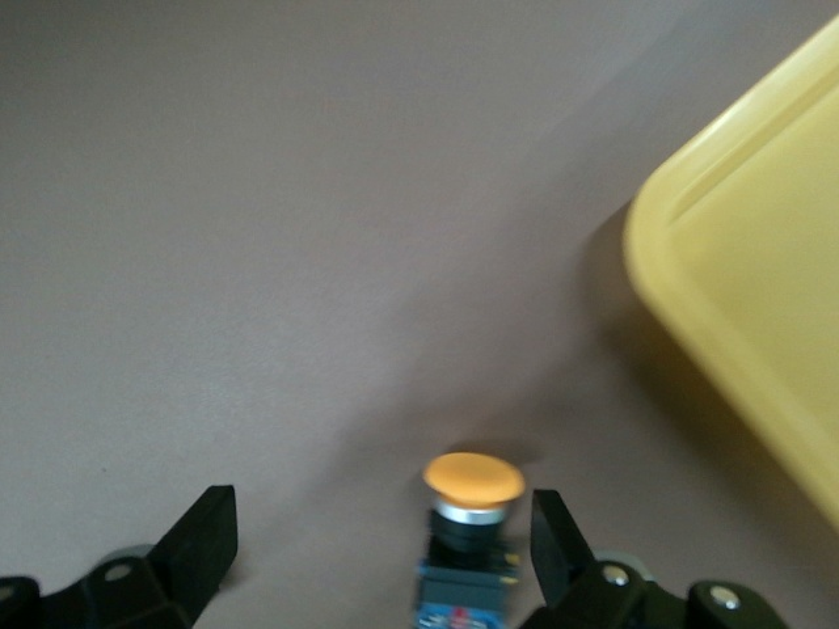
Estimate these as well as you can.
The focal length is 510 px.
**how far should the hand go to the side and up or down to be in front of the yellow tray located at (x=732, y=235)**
right 0.145 m, up 0.088 m

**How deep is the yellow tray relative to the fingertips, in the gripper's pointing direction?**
0.062 m

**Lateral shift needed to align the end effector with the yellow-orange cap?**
right 0.032 m

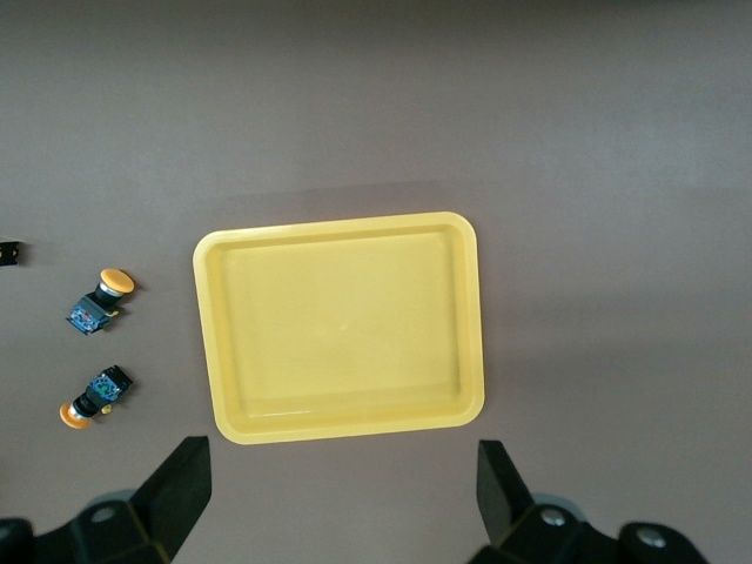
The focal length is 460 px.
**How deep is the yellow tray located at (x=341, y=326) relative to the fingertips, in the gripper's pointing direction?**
0.409 m

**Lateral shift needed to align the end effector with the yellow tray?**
left 0.033 m

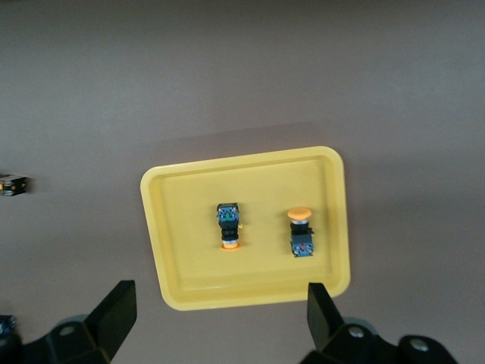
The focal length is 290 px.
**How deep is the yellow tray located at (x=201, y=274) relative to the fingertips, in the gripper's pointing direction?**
0.368 m

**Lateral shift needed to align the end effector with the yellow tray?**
left 0.066 m

